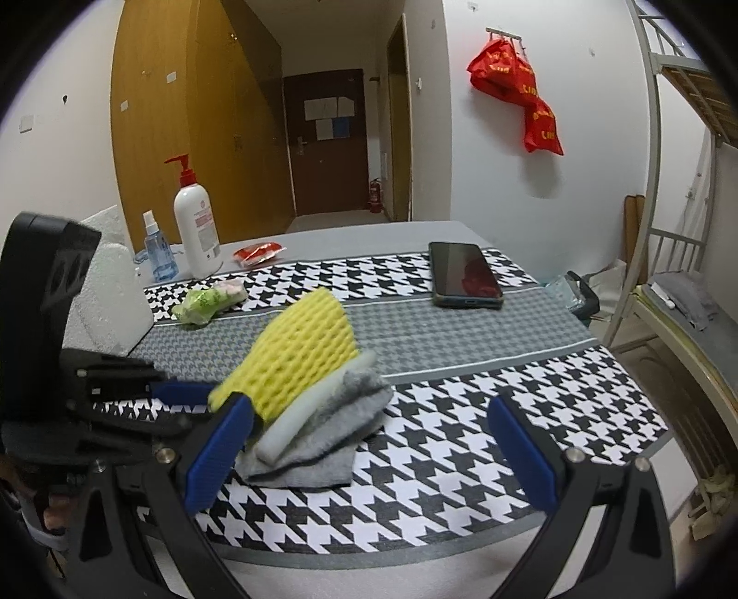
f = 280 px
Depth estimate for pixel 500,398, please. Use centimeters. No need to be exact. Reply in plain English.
About 10 centimeters.

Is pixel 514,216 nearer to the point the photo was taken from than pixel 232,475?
No.

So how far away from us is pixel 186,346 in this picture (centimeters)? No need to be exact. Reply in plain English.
The depth is 25 centimeters.

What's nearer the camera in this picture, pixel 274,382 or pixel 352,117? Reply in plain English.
Pixel 274,382, by the look of it.

